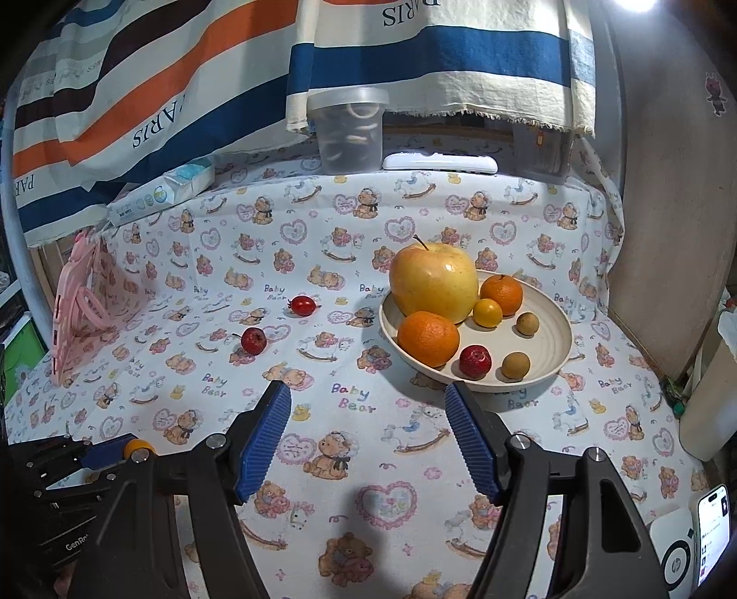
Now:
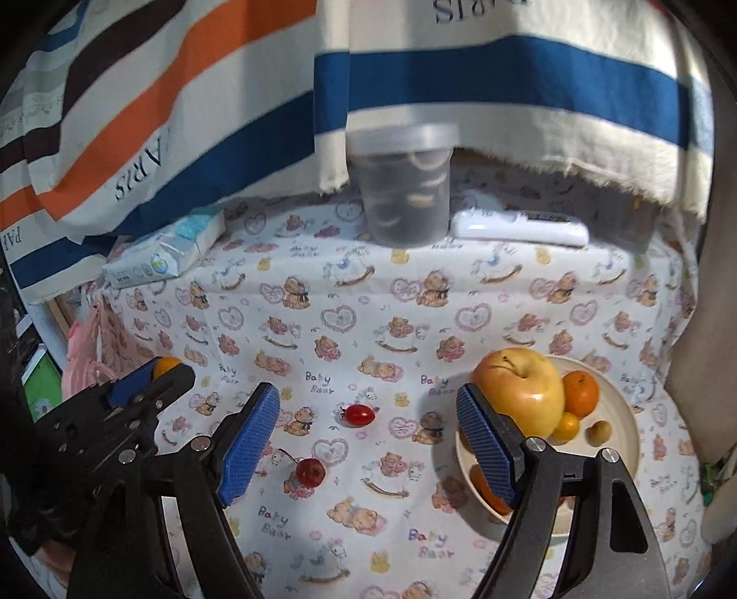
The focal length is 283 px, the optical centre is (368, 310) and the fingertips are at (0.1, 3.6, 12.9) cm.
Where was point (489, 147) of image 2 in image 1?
[414, 107]
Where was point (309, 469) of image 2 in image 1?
[251, 335]
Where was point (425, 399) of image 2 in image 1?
[362, 301]
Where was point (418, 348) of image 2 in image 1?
[356, 257]
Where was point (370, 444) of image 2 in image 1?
[309, 327]
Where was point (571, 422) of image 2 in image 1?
[491, 305]
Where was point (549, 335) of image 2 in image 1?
[473, 252]
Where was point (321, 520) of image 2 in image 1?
[256, 380]
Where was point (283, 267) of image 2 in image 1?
[255, 191]
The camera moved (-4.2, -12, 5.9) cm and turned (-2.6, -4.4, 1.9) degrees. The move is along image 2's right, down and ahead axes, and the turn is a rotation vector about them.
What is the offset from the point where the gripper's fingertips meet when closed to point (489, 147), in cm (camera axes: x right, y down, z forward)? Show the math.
In image 1: (414, 107)
Lens distortion: too large to triangulate
Depth ~ 21.5 cm
Right of the camera ~ 11.3 cm
Down from the camera ~ -15.3 cm
From the fingertips = (right, down, depth) - fingertips = (11.3, -15.3, 21.5) - (0.1, 3.6, 12.9) = (11.2, -18.9, 8.6) cm
Between the fingers? no
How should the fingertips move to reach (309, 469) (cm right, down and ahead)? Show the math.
In image 1: (251, 335)
Lens distortion: too large to triangulate
Depth ~ 20.8 cm
Right of the camera ~ -5.0 cm
Down from the camera ~ 13.4 cm
From the fingertips = (right, down, depth) - fingertips = (-5.0, 13.4, 20.8) - (0.1, 3.6, 12.9) = (-5.1, 9.8, 7.9) cm
Between the fingers? no
